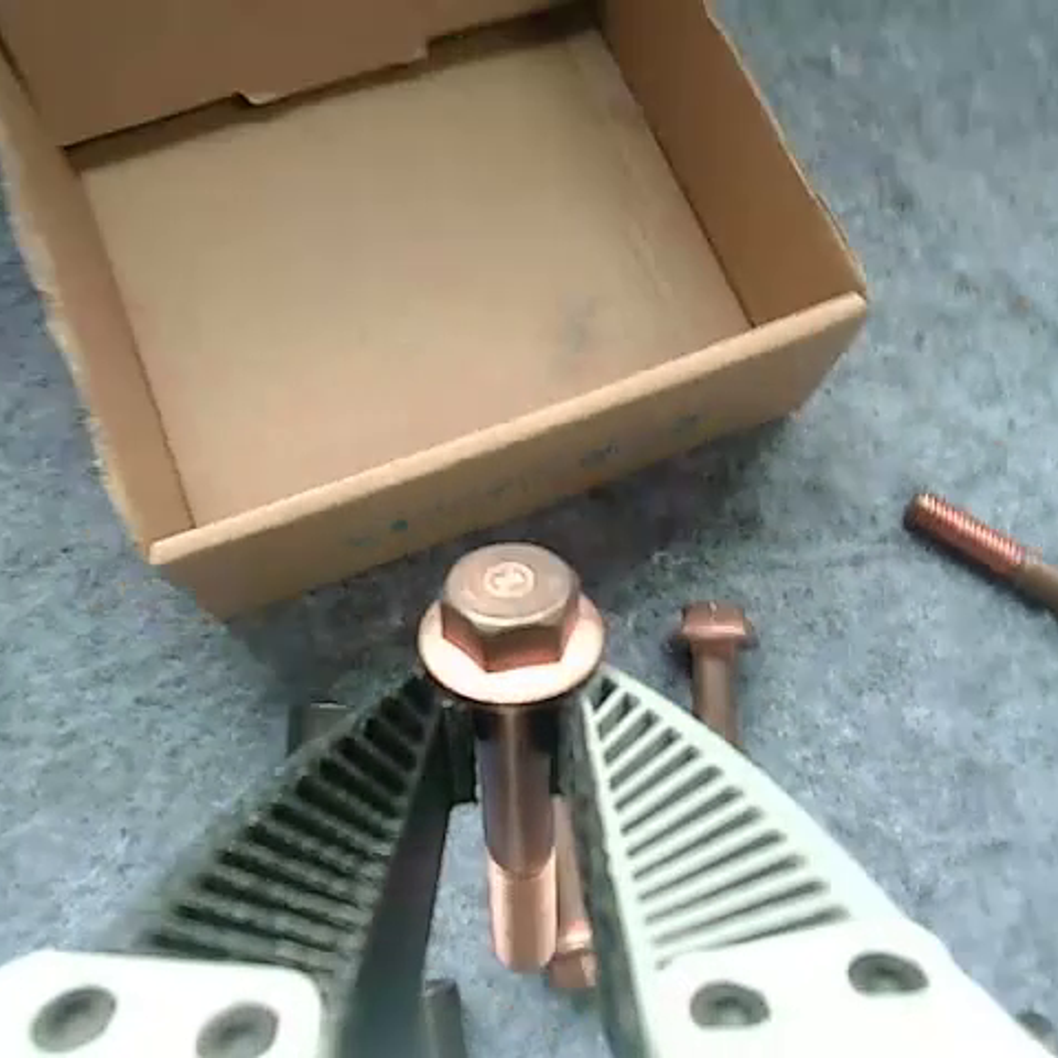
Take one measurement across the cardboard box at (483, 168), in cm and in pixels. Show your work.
Physical size ≈ 15.7 cm
Edges: (52, 323), (745, 75)
Size in pixels = sqrt((745 - 52)^2 + (323 - 75)^2) = 736 px
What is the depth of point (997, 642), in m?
0.240
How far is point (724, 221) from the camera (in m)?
0.252
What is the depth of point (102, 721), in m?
0.223
